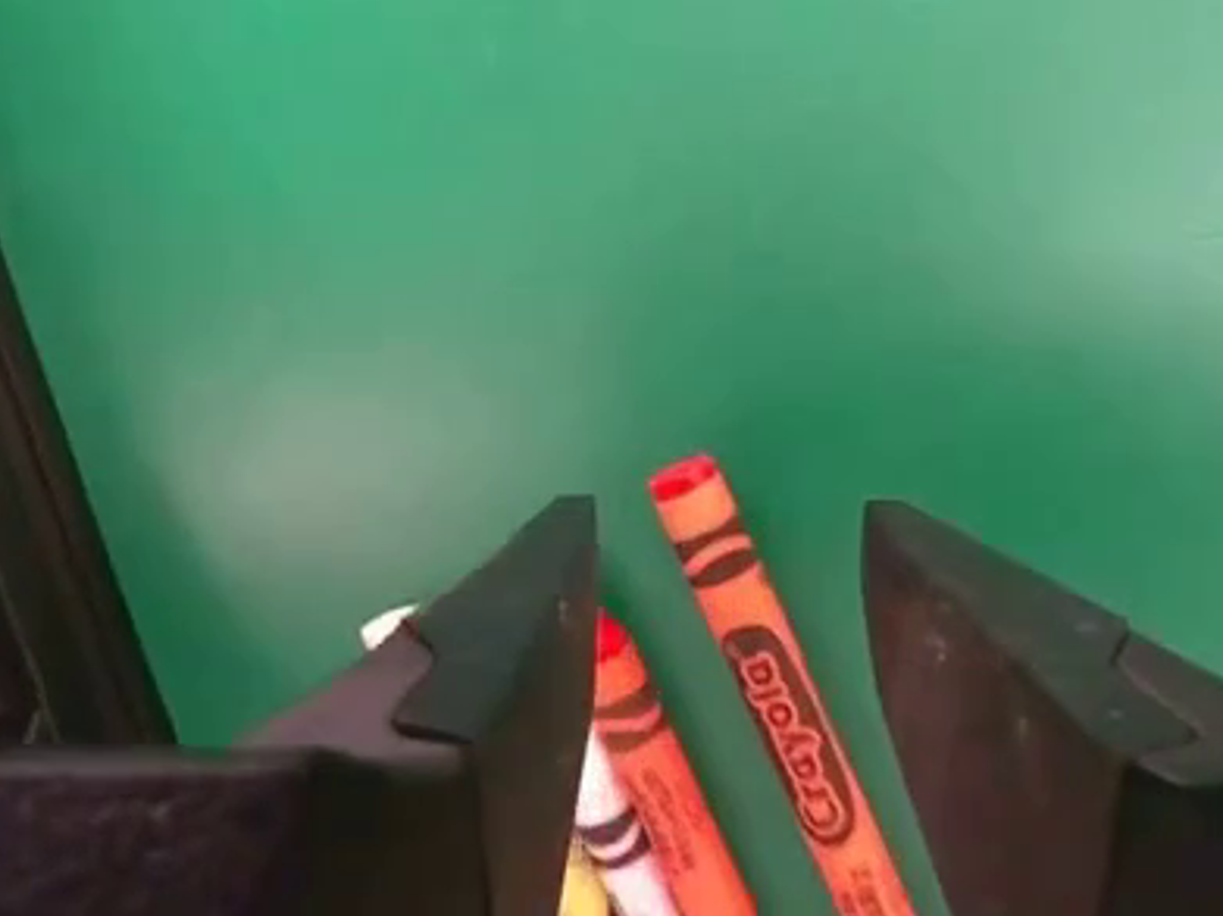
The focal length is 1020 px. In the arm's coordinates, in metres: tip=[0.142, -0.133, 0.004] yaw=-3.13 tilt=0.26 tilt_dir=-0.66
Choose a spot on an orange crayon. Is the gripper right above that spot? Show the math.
Orange crayon: pixel (749, 676)
Spot straight below the gripper: (739, 526)
Error right in the image ≈ 0.002 m
Error up in the image ≈ -0.017 m
Image right, in the arm's axes = (cos(yaw), sin(yaw)) = (cos(-3.13), sin(-3.13)) = (-1.000, -0.012)
Image up, in the arm's axes = (-sin(yaw), cos(yaw)) = (0.012, -1.000)
Move = error right × image right + error up × image up = 0.002 × (-1.000, -0.012) + (-0.017) × (0.012, -1.000) = (-0.002, 0.017) m
Target = tip + move = (0.142, -0.133) + (-0.002, 0.017) = (0.140, -0.116) m
Distance to move = √((-0.002)² + 0.017²) = 0.017 m
Lined up (within 0.02 m)? 0.017 < 0.02, so yes
